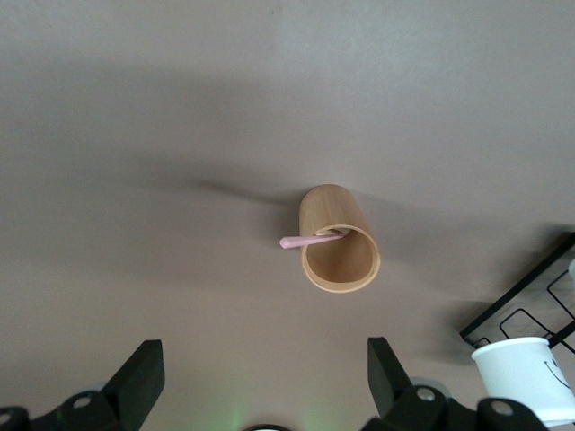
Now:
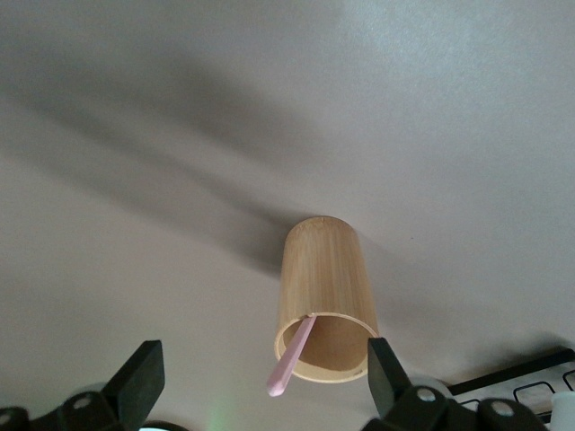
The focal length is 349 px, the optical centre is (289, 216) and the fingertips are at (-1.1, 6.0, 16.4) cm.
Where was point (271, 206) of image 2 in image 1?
[279, 193]
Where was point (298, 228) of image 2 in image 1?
[303, 200]
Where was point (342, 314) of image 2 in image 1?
[336, 225]
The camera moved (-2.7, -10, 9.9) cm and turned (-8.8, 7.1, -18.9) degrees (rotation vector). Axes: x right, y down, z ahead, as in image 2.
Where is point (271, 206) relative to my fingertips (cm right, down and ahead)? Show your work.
Same point in image 1: (279, 193)
Lens distortion: small
Corrected for the turn = (279, 193) rotated by (8.8, -7.1, 18.9) degrees = (253, 129)
Shift in y = 129 - 206 = -77 px
Pixels from centre = 129 - 216 = -87 px
Depth = (focal length · move down - pixels from centre · move ahead) / shift = (349 · (-10) - (-87) · 9.9) / (-77) = (-3490 - (-861.3)) / (-77) = -2628.7 / (-77) = 34.1 cm
Right of the camera = (x - centre x) · depth / focal length = (271 - 289) · 34.1 / 349 = -1.8 cm
Down from the camera = (y - centre y) · depth / focal length = (206 - 216) · 34.1 / 349 = -1.0 cm
Offset = (right, down, depth) - fingertips = (-1.8, -1.0, 34.1) - (-1.1, 6.0, 16.4) = (-0.7, -7.0, 17.7) cm
Would the fingertips close on that exact spot? no
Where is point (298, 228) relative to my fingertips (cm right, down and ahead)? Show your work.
Same point in image 1: (303, 200)
Lens distortion: small
Corrected for the turn = (303, 200) rotated by (8.8, -7.1, 18.9) degrees = (274, 145)
Shift in y = 145 - 228 = -83 px
Pixels from centre = 145 - 216 = -71 px
Depth = (focal length · move down - pixels from centre · move ahead) / shift = (349 · (-10) - (-71) · 9.9) / (-83) = (-3490 - (-702.9)) / (-83) = -2787.1 / (-83) = 33.6 cm
Right of the camera = (x - centre x) · depth / focal length = (298 - 289) · 33.6 / 349 = 0.9 cm
Down from the camera = (y - centre y) · depth / focal length = (228 - 216) · 33.6 / 349 = 1.2 cm
Offset = (right, down, depth) - fingertips = (0.9, 1.2, 33.6) - (-1.1, 6.0, 16.4) = (2.0, -4.8, 17.2) cm
Would the fingertips close on that exact spot? no
